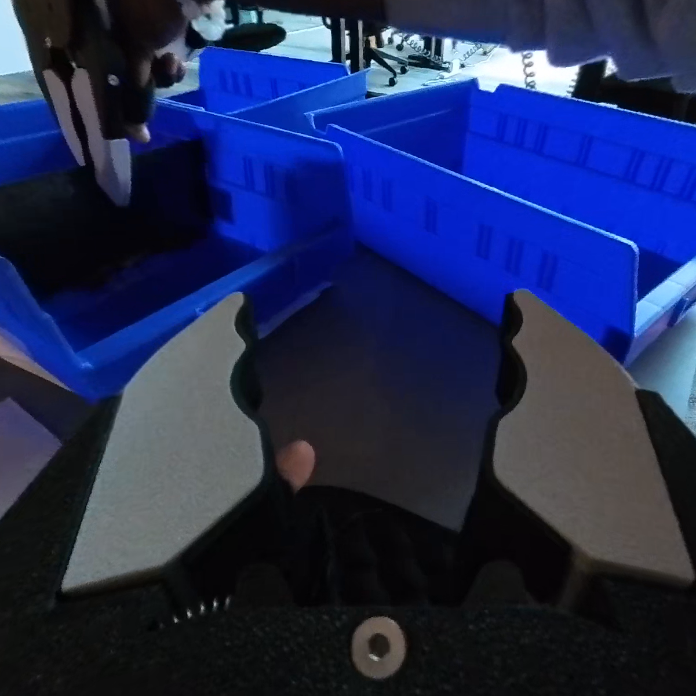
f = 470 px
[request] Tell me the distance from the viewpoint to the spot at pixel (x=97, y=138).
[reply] 12.2 in
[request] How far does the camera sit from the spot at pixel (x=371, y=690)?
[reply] 1.9 in
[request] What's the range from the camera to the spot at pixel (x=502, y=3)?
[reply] 9.0 in
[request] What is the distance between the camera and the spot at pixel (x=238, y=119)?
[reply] 14.0 in
